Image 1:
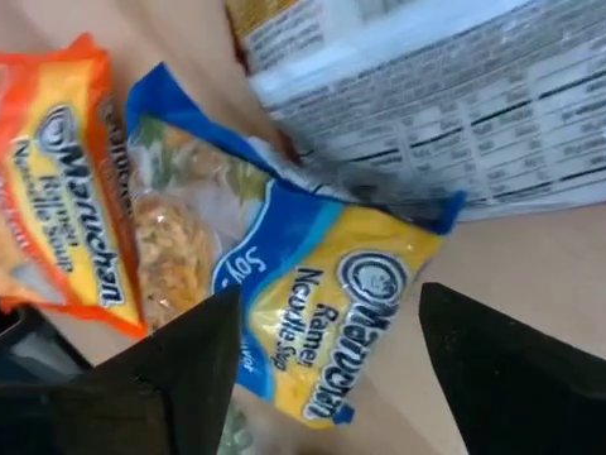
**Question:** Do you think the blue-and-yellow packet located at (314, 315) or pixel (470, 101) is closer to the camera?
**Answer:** Pixel (470, 101)

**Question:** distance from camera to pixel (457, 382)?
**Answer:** 8.7 cm

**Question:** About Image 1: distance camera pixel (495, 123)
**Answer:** 9.9 cm

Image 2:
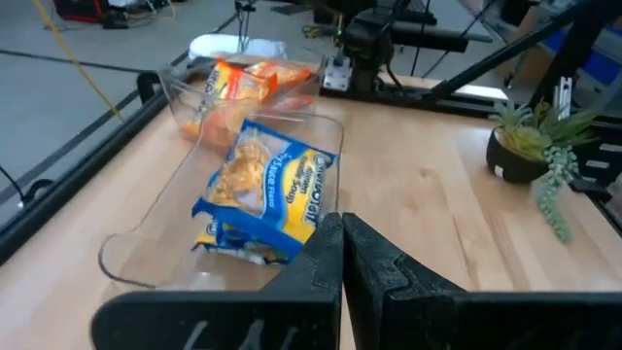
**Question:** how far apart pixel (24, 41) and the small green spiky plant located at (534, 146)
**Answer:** 399.9 cm

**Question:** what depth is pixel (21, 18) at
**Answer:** 325.3 cm

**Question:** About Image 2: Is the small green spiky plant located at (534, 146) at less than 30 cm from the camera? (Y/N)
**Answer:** N

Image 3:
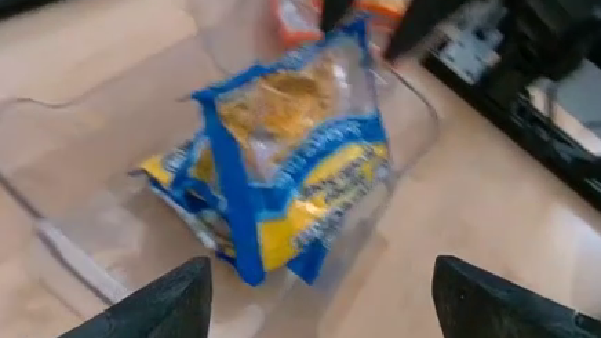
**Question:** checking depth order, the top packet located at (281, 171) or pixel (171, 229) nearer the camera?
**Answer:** The top packet located at (281, 171)

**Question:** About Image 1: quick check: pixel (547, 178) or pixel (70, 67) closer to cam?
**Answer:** Pixel (547, 178)

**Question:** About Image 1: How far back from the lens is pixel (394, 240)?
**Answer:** 11.0 cm

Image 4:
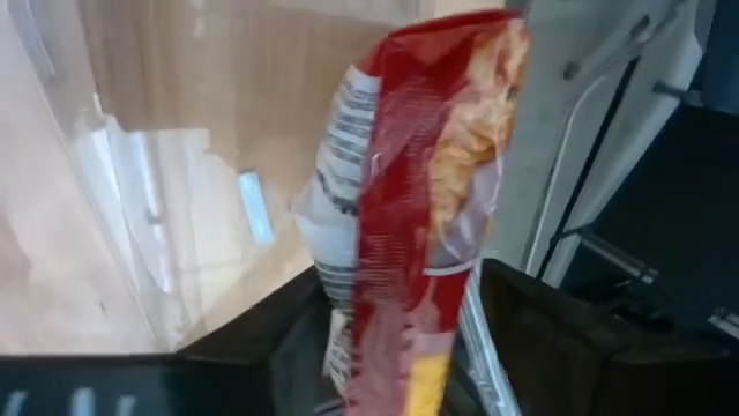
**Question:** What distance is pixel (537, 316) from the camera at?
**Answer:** 7.4 cm

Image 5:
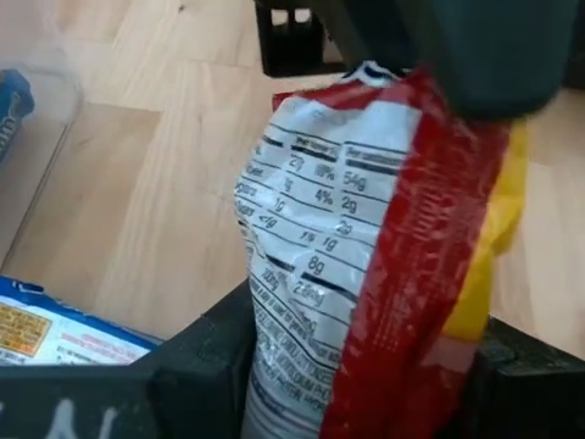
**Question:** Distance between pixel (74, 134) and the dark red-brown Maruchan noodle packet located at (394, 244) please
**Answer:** 22.6 cm

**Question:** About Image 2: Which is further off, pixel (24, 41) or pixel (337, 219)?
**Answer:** Pixel (24, 41)

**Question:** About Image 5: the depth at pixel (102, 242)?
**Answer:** 19.7 cm

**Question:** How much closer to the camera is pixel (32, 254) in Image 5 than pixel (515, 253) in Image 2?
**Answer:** 19.1 cm

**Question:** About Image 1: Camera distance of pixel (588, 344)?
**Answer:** 14.9 cm

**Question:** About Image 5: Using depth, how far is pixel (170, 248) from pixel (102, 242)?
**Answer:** 3.4 cm

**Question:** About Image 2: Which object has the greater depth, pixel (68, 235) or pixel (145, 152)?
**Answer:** Pixel (145, 152)

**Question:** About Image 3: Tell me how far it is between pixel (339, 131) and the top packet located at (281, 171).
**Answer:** 4.8 cm

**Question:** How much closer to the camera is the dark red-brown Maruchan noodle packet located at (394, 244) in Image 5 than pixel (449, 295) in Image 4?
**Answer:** 3.0 cm

